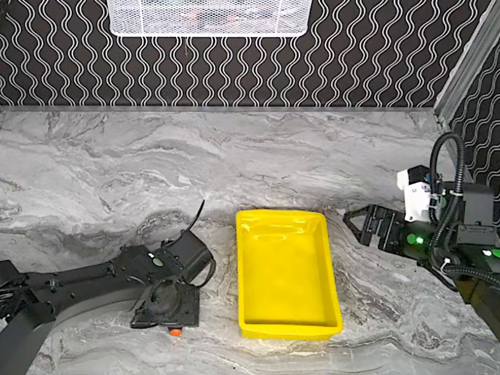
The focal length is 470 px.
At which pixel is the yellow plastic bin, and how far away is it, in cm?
(289, 286), 90.5 cm
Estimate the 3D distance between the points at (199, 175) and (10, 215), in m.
0.426
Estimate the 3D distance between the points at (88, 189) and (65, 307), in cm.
59.6
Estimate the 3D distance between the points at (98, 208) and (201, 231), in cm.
23.1
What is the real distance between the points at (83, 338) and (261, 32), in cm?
67.1
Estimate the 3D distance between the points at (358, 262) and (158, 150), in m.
0.512
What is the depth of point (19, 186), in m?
1.081
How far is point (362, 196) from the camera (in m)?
1.067
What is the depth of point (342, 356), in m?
0.850
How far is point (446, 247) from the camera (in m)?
0.629
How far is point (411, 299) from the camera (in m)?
0.915
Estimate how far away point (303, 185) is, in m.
1.096
